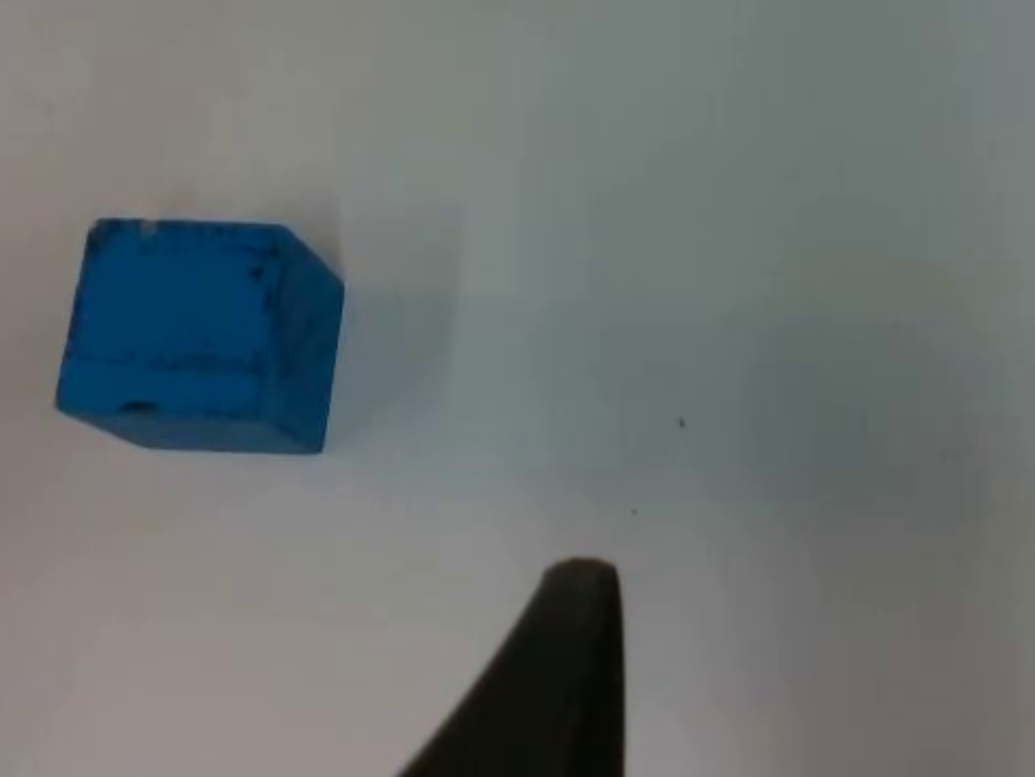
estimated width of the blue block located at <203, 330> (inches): 2.6
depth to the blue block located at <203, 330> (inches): 12.6
